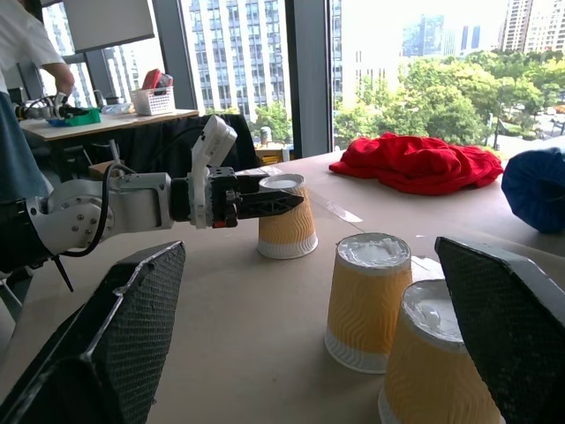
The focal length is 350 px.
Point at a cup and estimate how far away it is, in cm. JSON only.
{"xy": [373, 261], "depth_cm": 24.4}
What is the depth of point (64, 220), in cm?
31.9
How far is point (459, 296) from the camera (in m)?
0.09
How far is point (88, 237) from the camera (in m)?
0.33
